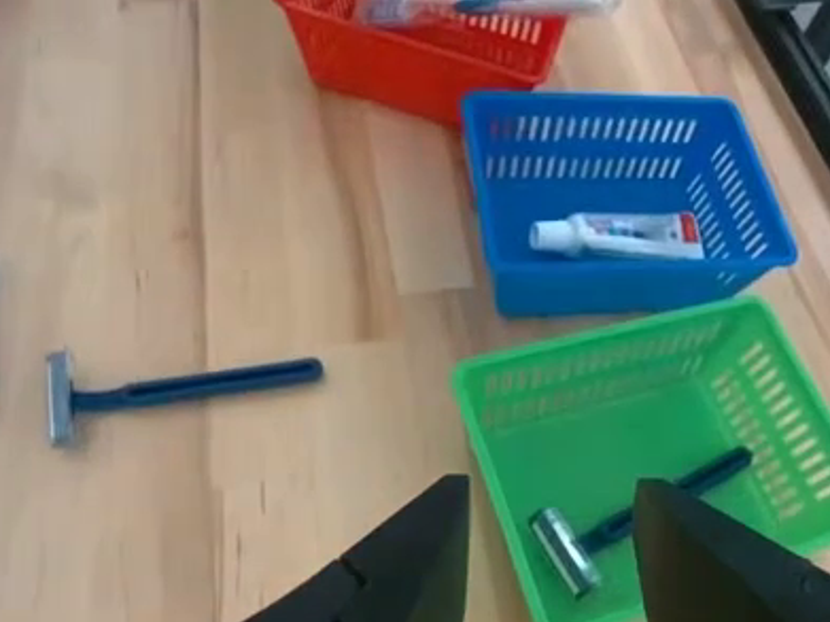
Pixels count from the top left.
If this photo were placed immediately to the left of another photo, would the green bin seen at (610, 440) be closer to the join than to this photo's outer edge? -> yes
Which edge of the photo, right or left, is the blue bin seen at (646, 177) farther from? -> left
